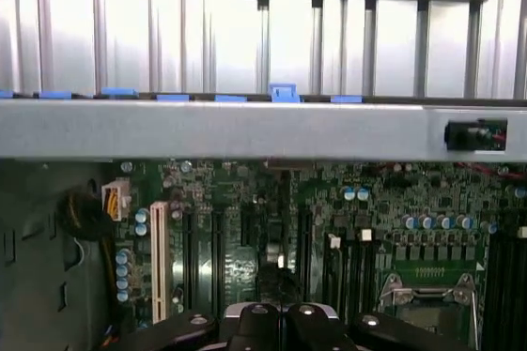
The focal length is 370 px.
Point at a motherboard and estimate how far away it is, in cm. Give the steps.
Pixel: (389, 237)
Opposite edges: (116, 245), (488, 255)
Apparent size = √((488 - 116)² + (255 - 245)²) = 372 px
Actual size ≈ 27.3 cm
Distance = focal length · actual size / apparent size = 370 · 27.3 / 372 = 27.2 cm
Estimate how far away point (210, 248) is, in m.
0.27
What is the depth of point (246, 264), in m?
0.27
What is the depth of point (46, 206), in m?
0.19
